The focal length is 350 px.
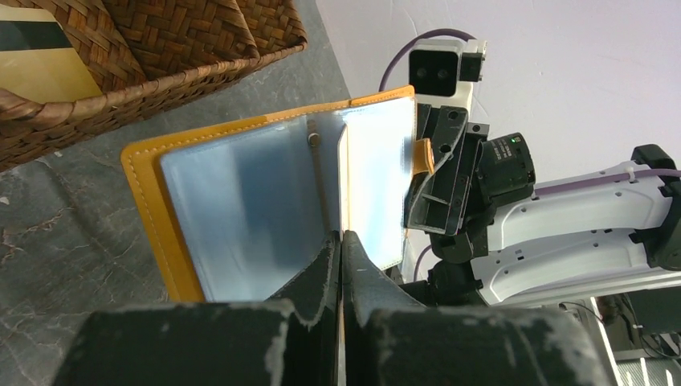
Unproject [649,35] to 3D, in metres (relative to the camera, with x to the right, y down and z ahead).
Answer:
(0.539, -0.281, 0.613)

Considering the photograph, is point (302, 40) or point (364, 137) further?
point (302, 40)

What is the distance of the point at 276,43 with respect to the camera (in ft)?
0.97

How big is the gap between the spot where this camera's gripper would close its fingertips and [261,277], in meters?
0.04

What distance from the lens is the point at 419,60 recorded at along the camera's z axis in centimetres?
29.4

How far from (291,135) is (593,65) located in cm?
72.7

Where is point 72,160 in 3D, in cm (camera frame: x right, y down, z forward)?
(-13.0, -1.6, 16.4)

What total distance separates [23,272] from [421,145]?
19.5 cm

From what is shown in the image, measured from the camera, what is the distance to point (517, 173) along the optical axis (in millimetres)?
339

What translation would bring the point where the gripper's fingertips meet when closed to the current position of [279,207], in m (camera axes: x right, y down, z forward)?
(-0.028, -0.013, 0.007)

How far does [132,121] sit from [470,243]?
332mm

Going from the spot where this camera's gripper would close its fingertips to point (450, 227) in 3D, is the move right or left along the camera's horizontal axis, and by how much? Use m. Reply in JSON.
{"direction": "right", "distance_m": 0.084}

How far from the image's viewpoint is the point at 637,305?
0.84 metres

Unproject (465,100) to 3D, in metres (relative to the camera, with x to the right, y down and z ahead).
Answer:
(0.104, -0.081, 0.301)

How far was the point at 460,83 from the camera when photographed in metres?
0.30

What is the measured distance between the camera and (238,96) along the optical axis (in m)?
0.32

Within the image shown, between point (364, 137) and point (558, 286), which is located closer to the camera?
point (364, 137)

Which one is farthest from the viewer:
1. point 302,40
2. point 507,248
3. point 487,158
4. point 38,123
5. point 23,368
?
point 507,248

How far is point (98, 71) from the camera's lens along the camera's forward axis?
18.8 centimetres

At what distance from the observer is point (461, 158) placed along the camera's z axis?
0.949ft

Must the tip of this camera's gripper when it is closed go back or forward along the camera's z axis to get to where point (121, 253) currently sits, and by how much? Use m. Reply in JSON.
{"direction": "forward", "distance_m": 0.025}

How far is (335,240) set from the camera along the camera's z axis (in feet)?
0.42

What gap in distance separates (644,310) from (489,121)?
61.6 centimetres

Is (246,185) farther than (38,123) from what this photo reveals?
Yes

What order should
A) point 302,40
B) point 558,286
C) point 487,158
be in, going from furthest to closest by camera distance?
point 558,286, point 487,158, point 302,40

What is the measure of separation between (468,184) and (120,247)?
24.4 cm

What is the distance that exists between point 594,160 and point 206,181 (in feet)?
2.64
